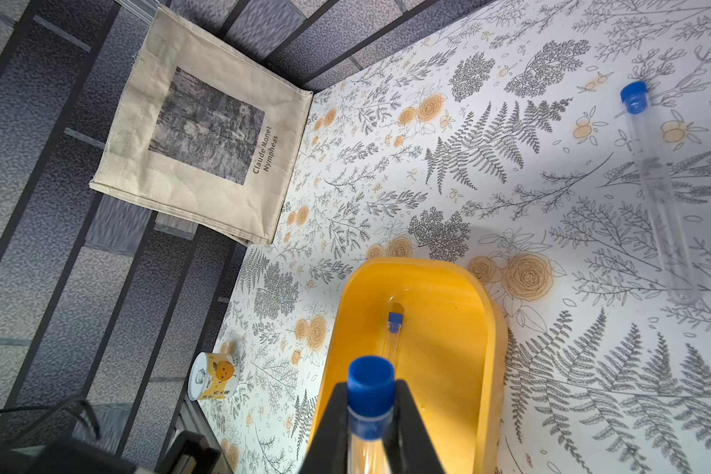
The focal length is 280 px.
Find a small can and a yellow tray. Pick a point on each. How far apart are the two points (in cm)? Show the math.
Small can: pixel (214, 375), depth ~ 49.3 cm
Yellow tray: pixel (452, 342), depth ~ 26.9 cm
Gap across the image ~ 37.6 cm
Depth gap = 49.3 - 26.9 = 22.4 cm
Total distance = sqrt(gap across the image**2 + depth gap**2) = sqrt(37.6**2 + 22.4**2) = 43.8 cm
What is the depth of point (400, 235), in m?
0.356
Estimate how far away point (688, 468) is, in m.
0.160
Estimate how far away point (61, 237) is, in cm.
51.2
